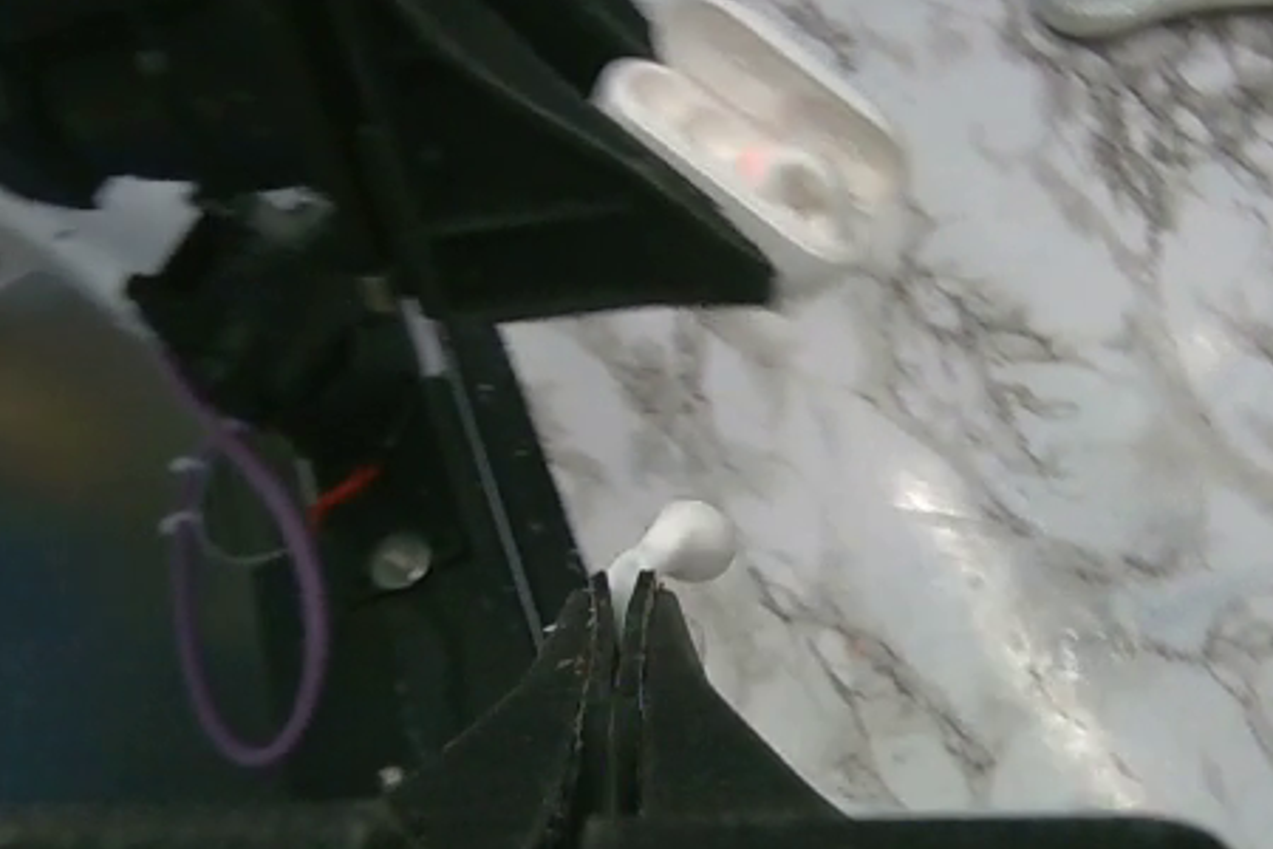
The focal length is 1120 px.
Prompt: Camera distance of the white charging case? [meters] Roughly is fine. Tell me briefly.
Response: Approximately 0.25 m.

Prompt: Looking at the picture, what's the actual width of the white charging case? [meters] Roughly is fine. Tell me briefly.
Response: roughly 0.04 m

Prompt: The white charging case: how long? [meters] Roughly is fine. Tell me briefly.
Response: I'd say 0.07 m.

